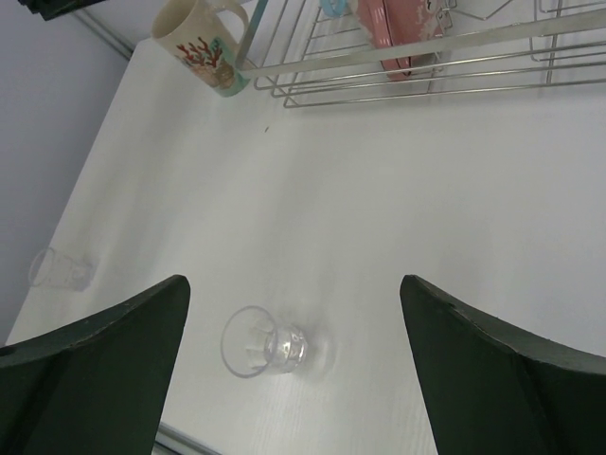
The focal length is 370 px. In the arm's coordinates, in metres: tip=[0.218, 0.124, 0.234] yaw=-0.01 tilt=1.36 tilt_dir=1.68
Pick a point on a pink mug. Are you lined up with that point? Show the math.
Pink mug: pixel (394, 23)
Where the gripper would land if lowered straight down: (420, 353)
Offset right in the image ≈ 0.037 m, after correcting for the viewing angle (in raw pixels, the point is left of the landing spot)
Offset up in the image ≈ 0.304 m
Image right, in the arm's axes = (cos(yaw), sin(yaw)) = (cos(-0.01), sin(-0.01)) = (1.000, -0.010)
Image up, in the arm's axes = (-sin(yaw), cos(yaw)) = (0.010, 1.000)
Move = offset right * image right + offset up * image up = 0.037 * (1.000, -0.010) + 0.304 * (0.010, 1.000) = (0.040, 0.304) m
Goal = tip + move = (0.218, 0.124) + (0.040, 0.304) = (0.258, 0.428) m
Distance to move = sqrt(0.040^2 + 0.304^2) = 0.307 m
Lined up (within 0.02 m)? 0.307 >= 0.02, so no
